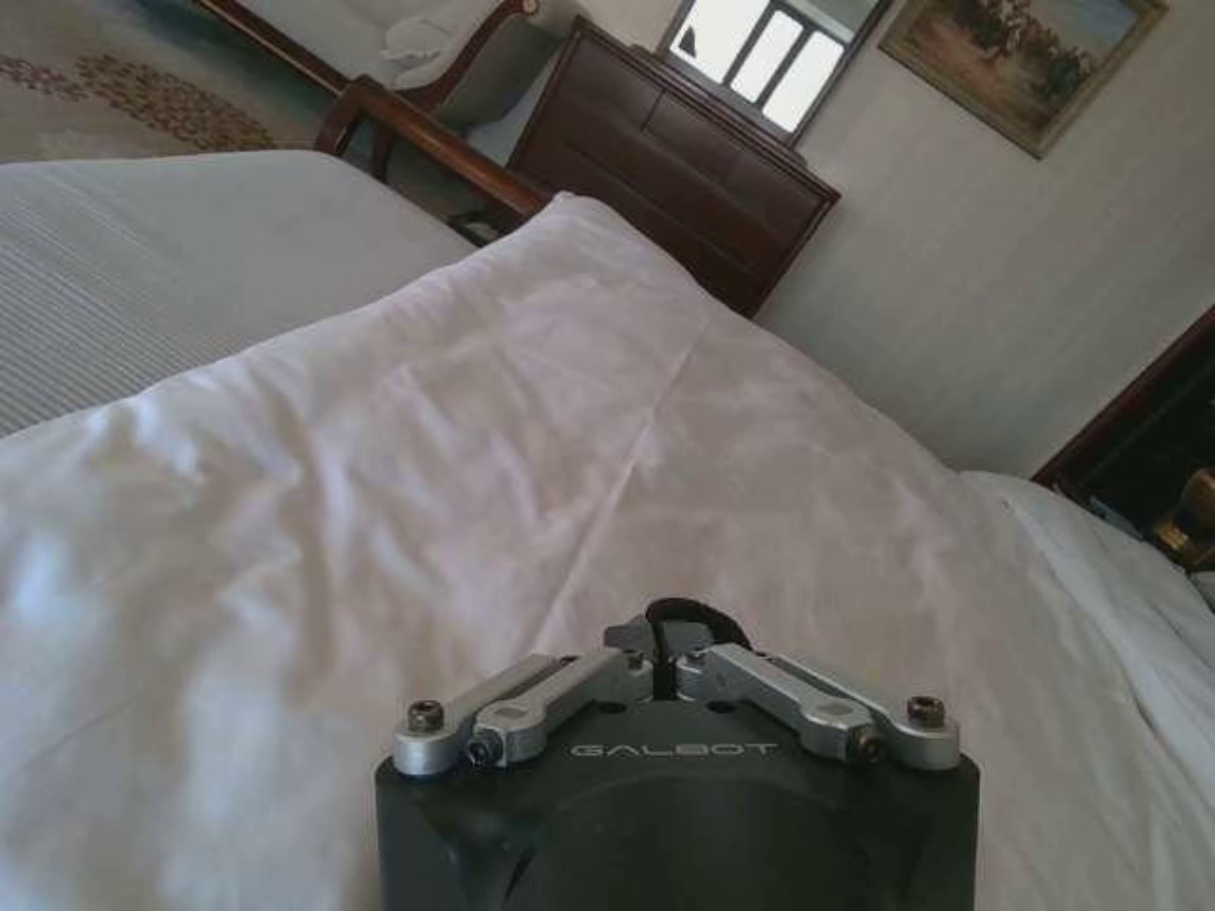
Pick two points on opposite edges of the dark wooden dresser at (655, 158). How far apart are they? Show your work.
True span: about 109.1 cm
Edge pixels: (548, 91), (800, 250)
Apparent span = sqrt((800 - 548)^2 + (250 - 91)^2) = 298 px
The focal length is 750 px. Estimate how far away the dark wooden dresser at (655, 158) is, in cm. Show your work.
Depth = focal length * true span / apparent span = 750 * 109.1 / 298 = 274.6 cm
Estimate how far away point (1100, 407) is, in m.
3.203
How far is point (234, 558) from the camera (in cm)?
37.2
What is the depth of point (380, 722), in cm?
34.1
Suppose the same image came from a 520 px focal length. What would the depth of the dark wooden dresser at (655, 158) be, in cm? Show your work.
Depth = focal length * true span / apparent span = 520 * 109.1 / 298 = 190.4 cm
